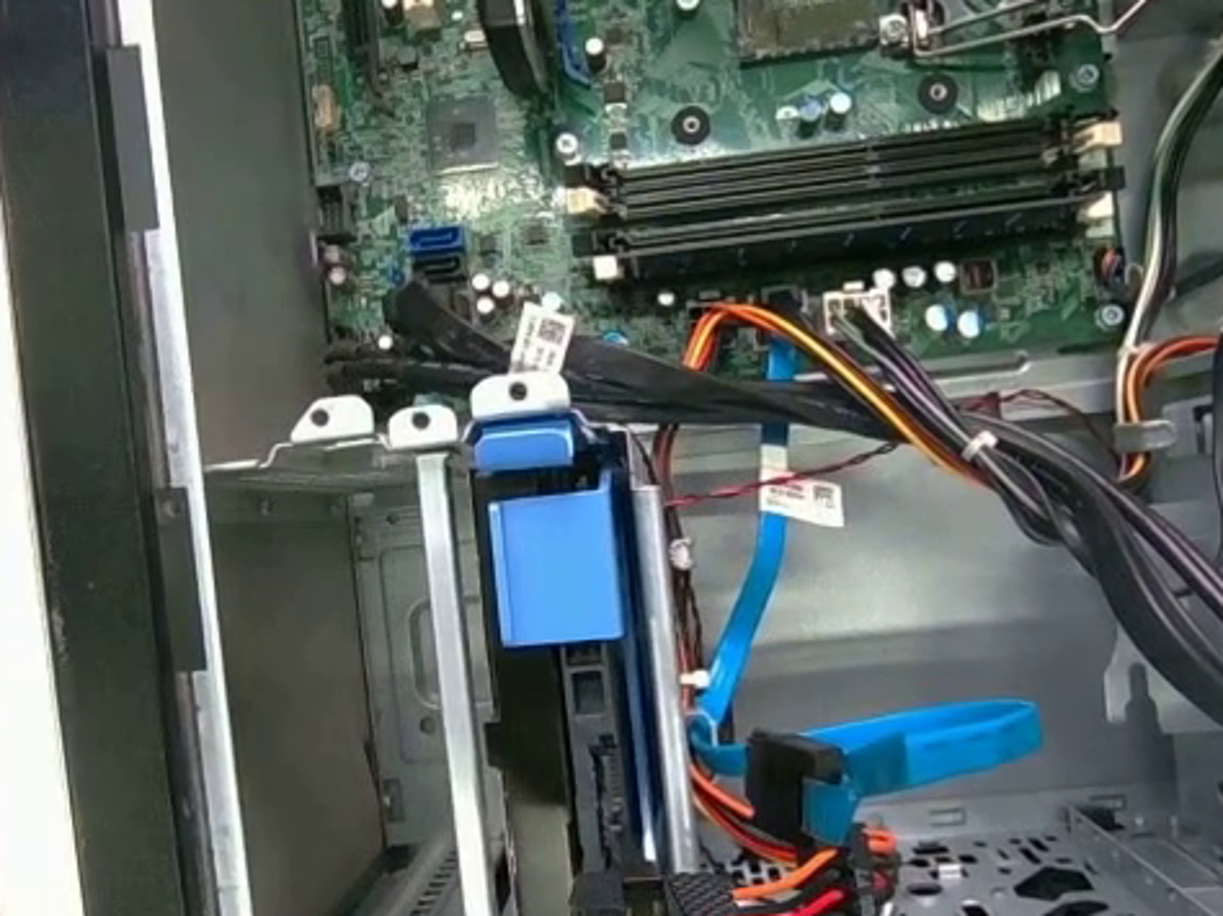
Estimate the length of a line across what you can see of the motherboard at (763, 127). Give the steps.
Physical span ≈ 24.1 cm
Edge pixels: (310, 127), (1115, 127)
Span in pixels = 1115 − 310 = 805 px
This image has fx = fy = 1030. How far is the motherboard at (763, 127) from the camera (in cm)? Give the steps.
Distance = focal length × physical span ÷ span in pixels = 1030 × 24.1 ÷ 805 = 30.8 cm
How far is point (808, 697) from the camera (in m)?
0.335
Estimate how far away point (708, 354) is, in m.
0.282
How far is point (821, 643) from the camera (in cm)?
33.4
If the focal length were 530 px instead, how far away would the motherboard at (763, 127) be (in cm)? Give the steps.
Distance = focal length × physical span ÷ span in pixels = 530 × 24.1 ÷ 805 = 15.9 cm
